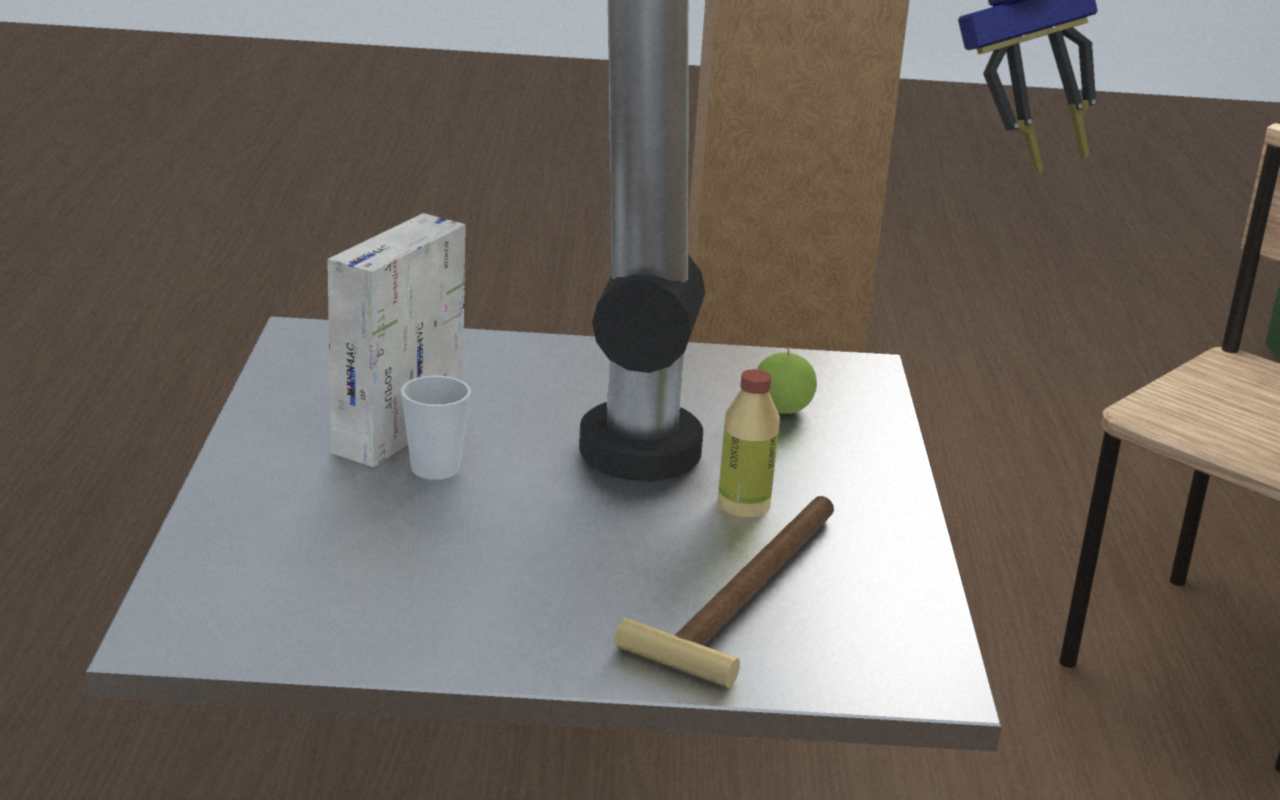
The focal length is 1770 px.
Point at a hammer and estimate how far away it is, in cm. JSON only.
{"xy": [722, 607], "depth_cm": 159.5}
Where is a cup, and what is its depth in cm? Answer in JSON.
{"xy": [435, 424], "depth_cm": 178.7}
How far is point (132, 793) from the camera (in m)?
2.50
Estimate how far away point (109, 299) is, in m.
4.04
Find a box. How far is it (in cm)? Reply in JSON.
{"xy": [392, 329], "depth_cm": 180.2}
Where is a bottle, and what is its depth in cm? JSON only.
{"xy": [749, 448], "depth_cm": 175.8}
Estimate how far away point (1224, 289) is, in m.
4.51
